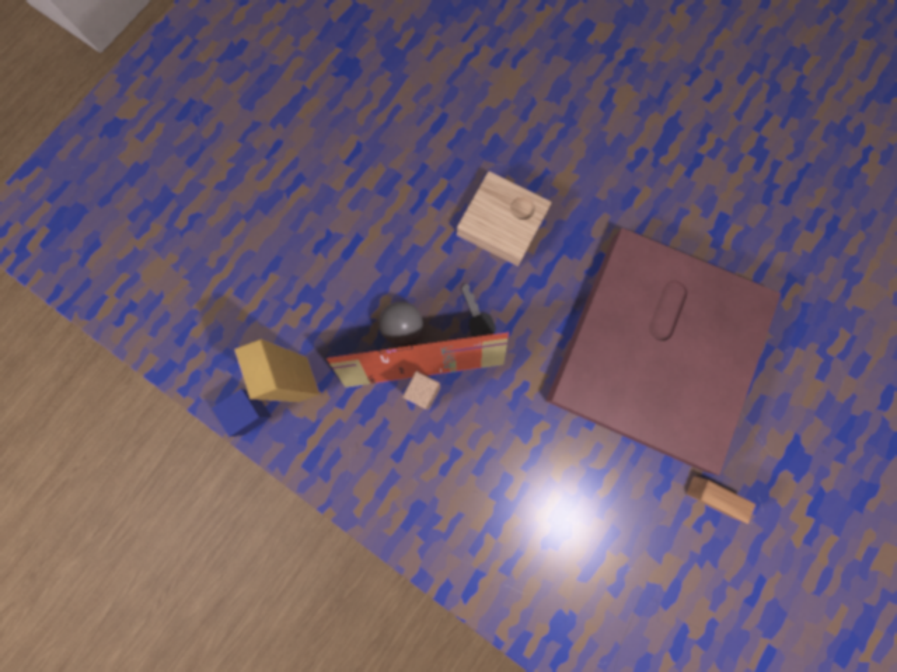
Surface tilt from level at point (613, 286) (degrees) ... 0
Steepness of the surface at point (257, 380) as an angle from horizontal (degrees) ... 0
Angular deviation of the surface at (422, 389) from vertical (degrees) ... 90
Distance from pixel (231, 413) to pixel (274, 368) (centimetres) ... 10.1
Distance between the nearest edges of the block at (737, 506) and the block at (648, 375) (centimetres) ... 0.8
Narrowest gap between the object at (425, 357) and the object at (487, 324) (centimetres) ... 0.6
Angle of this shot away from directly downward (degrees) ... 9
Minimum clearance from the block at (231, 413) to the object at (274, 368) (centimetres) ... 2.9
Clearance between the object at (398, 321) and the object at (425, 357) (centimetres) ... 0.9
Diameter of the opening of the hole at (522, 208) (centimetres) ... 2.4
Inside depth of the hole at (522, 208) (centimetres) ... 0.7
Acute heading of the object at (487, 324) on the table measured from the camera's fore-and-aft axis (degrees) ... 22
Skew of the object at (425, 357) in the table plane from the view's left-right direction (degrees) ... 8
